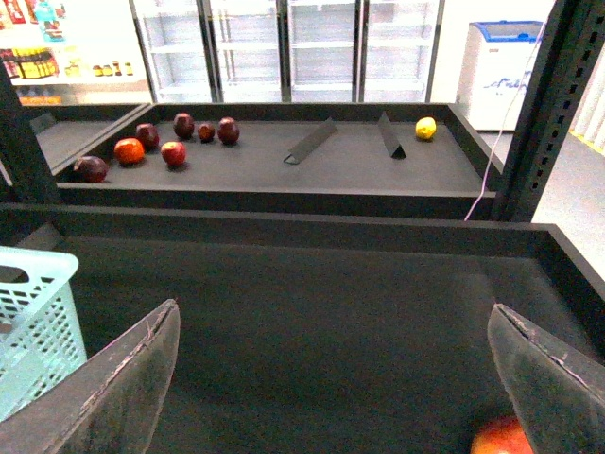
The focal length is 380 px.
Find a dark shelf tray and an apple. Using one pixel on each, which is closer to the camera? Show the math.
Dark shelf tray: at (335, 331), depth ≈ 60.3 cm
Apple: at (173, 150), depth ≈ 107.5 cm
Comparison: 60.3 < 107.5
Closer to the camera: dark shelf tray
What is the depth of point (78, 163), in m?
0.974
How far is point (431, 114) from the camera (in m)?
1.357
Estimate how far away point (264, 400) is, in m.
0.508
